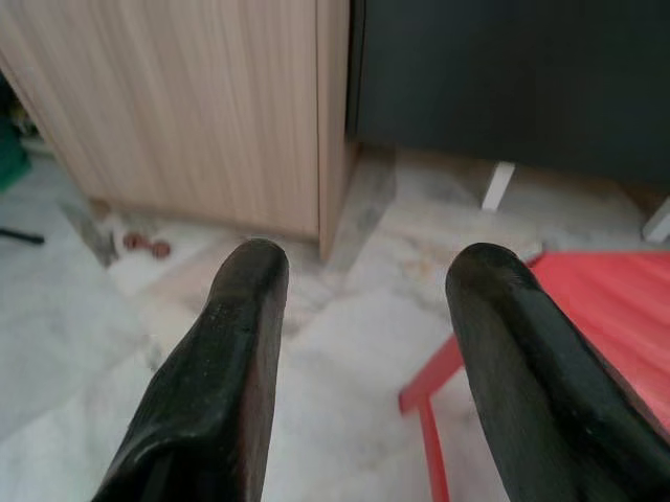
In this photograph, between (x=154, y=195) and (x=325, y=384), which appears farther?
(x=154, y=195)

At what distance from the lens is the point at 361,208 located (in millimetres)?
1083

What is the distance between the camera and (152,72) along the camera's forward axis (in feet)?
2.206

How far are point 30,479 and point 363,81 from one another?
2.883 ft

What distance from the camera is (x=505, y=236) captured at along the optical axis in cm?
103.9

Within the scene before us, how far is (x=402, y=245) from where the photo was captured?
100.8 cm

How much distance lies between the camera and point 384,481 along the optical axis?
0.680 meters

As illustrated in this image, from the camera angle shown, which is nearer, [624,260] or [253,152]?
[624,260]

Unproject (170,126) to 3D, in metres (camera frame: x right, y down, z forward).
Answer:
(-0.307, -0.226, 0.751)

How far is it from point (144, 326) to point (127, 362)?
0.076m

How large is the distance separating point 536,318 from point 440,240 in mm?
975

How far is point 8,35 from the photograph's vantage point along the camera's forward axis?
672 mm

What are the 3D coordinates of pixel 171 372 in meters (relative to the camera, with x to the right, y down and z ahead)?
(-0.025, 0.018, 0.061)

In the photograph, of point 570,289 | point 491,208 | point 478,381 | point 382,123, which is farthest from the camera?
point 491,208

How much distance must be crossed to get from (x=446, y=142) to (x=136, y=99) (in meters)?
0.591

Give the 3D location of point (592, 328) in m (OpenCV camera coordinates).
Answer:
(0.220, 0.068, 0.368)

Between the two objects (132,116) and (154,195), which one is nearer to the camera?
(132,116)

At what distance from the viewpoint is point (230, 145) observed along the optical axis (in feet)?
2.490

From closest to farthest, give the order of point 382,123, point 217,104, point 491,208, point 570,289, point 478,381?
1. point 478,381
2. point 570,289
3. point 217,104
4. point 382,123
5. point 491,208

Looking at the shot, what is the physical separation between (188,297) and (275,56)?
522 millimetres

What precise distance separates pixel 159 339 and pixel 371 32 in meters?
0.694

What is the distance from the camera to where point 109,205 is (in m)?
0.986

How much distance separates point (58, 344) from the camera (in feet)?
2.666
